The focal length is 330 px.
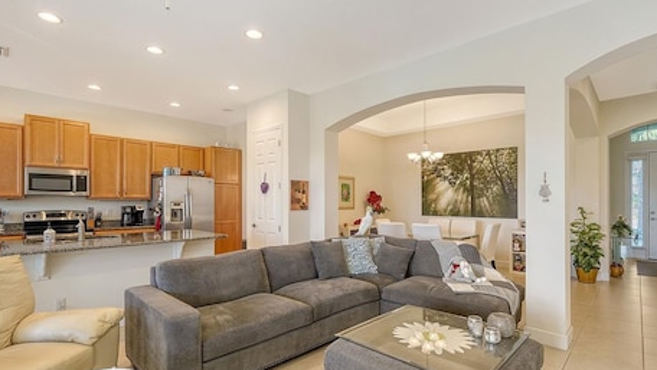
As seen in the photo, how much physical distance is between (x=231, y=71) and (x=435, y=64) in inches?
95.9

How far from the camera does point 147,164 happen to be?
18.9 feet

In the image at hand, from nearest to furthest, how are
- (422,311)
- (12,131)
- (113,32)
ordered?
(422,311)
(113,32)
(12,131)

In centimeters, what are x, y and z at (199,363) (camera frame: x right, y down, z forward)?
(-82, 114, 206)

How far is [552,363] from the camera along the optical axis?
2564 millimetres

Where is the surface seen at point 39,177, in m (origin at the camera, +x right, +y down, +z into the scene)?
(-4.07, -0.09, 4.69)

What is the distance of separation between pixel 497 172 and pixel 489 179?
0.21m

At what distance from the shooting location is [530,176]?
299 cm

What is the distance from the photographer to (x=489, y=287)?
9.65 ft

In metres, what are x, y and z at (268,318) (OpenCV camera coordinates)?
(-0.45, 1.01, 2.44)

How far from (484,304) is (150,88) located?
5015 millimetres

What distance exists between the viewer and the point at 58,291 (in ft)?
9.53

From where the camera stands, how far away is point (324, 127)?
481cm

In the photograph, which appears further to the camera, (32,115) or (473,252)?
(32,115)

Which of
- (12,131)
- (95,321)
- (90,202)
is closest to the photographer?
(95,321)

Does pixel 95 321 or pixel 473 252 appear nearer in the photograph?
pixel 95 321

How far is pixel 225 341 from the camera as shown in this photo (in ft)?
7.16

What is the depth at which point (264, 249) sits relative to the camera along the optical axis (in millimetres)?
3360

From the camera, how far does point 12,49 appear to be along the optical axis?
3.57 metres

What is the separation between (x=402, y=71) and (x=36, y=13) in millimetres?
3556

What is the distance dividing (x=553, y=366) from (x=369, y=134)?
6.17 meters

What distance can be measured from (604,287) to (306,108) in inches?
203

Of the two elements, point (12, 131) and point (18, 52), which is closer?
point (18, 52)
